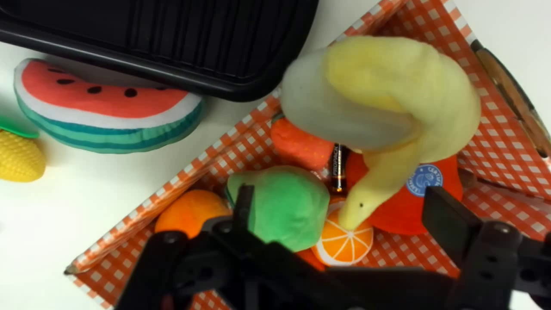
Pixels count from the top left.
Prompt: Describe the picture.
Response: A dark gripper is over a checked fabric basket of plush fruit, with a watermelon slice plush and a black tray beside it.

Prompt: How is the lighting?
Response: The scene is brightly lit, though the gripper in front looks very dark.

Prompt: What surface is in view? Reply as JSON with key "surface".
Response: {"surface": "white tabletop"}

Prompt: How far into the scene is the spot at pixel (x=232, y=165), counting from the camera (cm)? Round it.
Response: roughly 27cm

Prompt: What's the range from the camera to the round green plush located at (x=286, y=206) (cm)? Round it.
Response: roughly 20cm

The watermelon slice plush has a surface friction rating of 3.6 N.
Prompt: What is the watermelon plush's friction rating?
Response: The watermelon plush's friction rating is 3.6 N.

